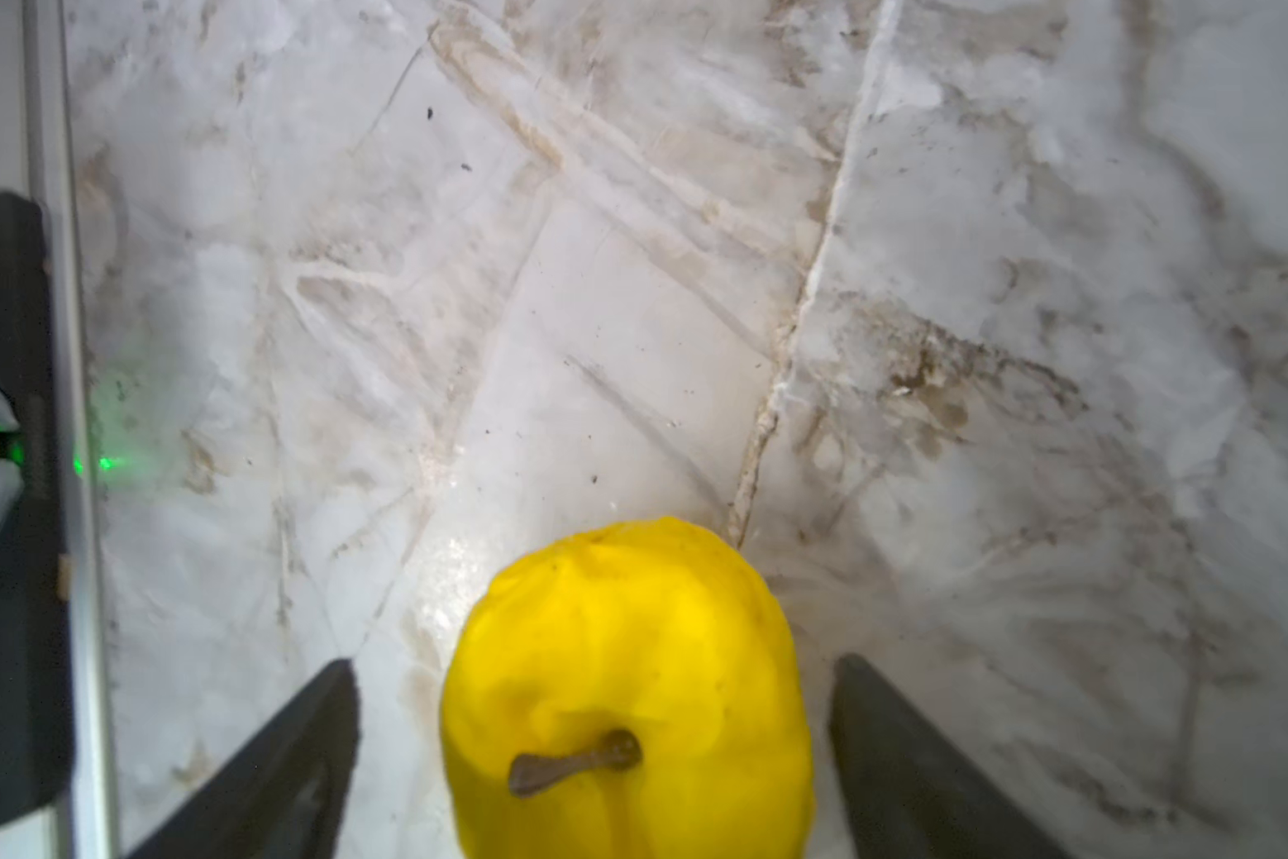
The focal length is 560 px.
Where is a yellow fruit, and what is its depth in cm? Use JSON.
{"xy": [631, 652], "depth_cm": 8.2}
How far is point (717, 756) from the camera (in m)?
0.078
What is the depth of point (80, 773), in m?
0.158
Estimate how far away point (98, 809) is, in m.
0.155
